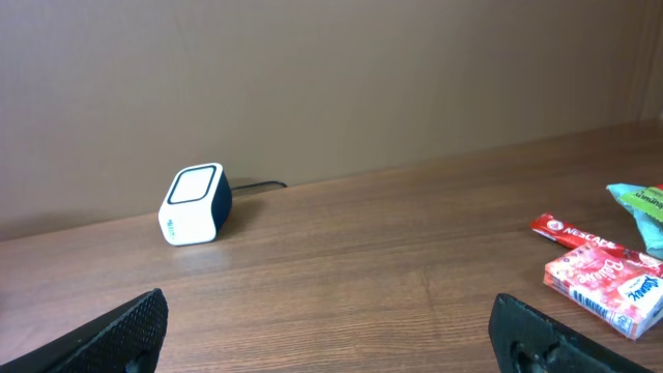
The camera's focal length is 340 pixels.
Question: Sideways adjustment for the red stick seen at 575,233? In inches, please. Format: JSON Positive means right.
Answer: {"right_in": 10.1}

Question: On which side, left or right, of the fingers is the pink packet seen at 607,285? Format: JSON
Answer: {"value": "right"}

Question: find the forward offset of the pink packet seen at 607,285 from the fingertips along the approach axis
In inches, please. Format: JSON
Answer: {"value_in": 5.7}

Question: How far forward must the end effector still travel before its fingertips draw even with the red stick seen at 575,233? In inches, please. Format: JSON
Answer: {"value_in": 8.9}

